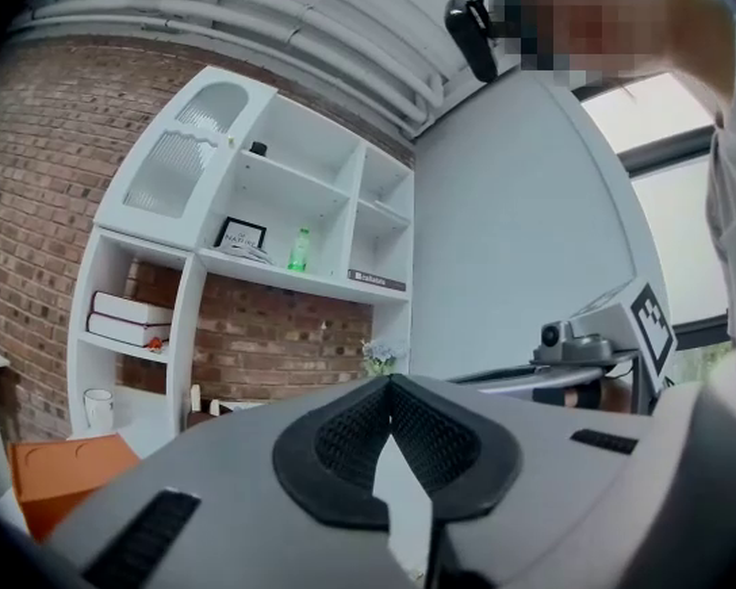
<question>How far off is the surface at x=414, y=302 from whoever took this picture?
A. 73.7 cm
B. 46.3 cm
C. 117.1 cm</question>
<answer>C.</answer>
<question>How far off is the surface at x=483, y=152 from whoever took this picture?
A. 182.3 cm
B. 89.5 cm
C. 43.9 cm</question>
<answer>B.</answer>
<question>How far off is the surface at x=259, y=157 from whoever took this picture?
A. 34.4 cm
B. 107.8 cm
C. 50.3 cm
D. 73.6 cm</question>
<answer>C.</answer>
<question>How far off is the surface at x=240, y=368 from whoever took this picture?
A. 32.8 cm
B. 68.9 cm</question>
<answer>B.</answer>
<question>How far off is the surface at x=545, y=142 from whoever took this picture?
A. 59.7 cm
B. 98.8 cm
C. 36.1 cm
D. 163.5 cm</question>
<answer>A.</answer>
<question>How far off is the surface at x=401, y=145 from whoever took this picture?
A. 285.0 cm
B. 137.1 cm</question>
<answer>B.</answer>
